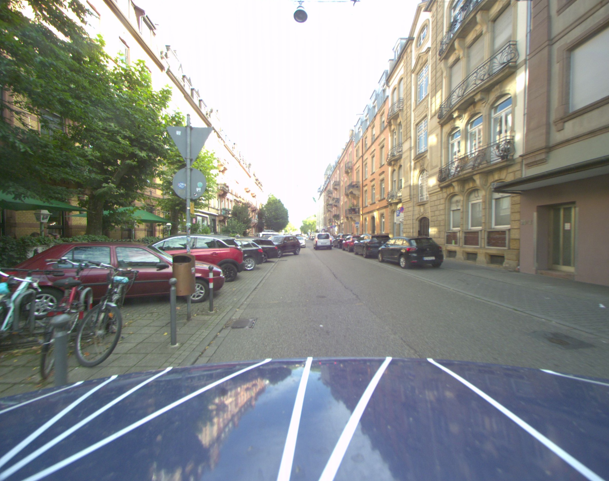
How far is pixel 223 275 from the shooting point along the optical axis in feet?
25.6

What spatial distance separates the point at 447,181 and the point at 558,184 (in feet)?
18.7

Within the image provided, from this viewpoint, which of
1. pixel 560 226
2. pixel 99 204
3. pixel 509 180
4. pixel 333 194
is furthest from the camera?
pixel 333 194

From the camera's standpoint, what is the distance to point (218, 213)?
1345 inches

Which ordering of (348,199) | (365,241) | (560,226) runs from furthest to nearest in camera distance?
(348,199), (365,241), (560,226)

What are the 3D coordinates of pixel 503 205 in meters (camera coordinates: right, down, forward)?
(8.44, -1.49, 9.69)

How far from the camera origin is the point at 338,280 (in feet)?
28.4

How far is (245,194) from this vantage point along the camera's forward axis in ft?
170

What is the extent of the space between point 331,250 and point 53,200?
2027 cm

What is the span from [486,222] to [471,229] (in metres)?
1.33

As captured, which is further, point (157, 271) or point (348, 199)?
point (348, 199)

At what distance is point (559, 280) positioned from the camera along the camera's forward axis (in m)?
7.14

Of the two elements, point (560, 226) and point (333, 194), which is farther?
point (333, 194)

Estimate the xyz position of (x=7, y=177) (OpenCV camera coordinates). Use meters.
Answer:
(-6.21, -1.31, 5.06)

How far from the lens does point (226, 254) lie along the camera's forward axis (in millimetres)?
7843

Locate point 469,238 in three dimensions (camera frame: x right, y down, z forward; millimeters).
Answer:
(8094, -78, 11213)

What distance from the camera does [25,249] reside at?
6651 millimetres

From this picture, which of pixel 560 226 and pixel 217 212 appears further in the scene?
pixel 217 212

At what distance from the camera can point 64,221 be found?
12.1 meters

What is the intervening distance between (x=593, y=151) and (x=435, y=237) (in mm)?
7991

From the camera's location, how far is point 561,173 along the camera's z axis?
597cm

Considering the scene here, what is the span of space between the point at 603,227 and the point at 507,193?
2529 millimetres

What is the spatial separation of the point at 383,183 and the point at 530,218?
16.0 m
